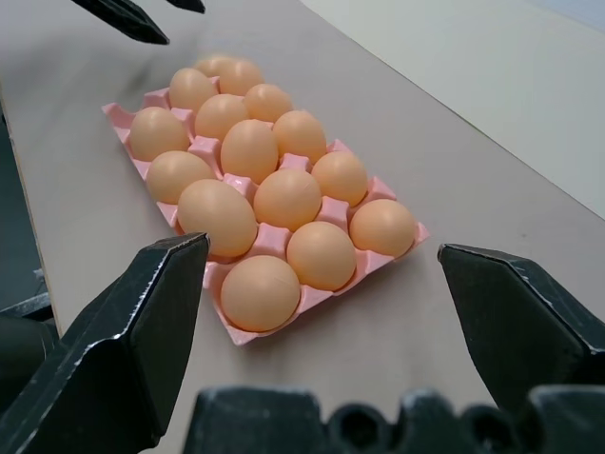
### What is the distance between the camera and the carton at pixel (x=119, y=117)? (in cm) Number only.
29.5

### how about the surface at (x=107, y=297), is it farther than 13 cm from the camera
No

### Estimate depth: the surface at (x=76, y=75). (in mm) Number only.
375

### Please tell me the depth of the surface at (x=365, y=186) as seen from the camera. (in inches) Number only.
9.9

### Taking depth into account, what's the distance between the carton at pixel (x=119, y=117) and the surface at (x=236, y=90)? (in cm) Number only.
9.6

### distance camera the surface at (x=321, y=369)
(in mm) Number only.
198

